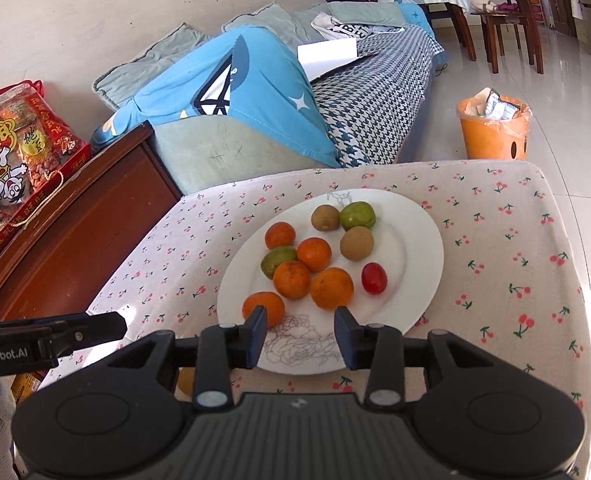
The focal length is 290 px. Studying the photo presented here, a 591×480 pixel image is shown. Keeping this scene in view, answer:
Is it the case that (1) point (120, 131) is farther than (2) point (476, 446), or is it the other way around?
(1) point (120, 131)

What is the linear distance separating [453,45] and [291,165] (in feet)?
9.425

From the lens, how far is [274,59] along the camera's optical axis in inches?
12.35

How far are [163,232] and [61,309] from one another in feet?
0.740

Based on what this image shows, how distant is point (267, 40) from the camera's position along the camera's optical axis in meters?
0.304

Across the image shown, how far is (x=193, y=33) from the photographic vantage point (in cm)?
85.0

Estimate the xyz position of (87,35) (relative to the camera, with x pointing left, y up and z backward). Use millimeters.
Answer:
(676, 667, -594)

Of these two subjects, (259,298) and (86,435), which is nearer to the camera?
(86,435)

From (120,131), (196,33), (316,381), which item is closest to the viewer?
(316,381)

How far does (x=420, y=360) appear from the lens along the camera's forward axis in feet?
0.275

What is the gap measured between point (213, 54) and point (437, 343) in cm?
39.6

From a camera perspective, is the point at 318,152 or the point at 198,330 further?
the point at 318,152

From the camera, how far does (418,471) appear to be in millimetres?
34

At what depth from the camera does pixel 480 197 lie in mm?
246

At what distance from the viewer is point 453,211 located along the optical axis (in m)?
0.248

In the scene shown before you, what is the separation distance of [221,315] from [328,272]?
0.106 metres

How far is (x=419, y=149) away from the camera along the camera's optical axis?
0.978 meters

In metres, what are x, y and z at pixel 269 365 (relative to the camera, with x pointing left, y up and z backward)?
(0.019, -0.089, -0.194)

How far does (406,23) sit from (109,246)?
5.834 feet

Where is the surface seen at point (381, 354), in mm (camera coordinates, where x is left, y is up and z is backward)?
(-24, -32, -75)

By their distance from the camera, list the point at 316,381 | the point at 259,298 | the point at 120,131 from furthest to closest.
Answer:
the point at 120,131, the point at 259,298, the point at 316,381

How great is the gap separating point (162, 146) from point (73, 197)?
196mm

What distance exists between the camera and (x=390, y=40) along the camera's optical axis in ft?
3.458
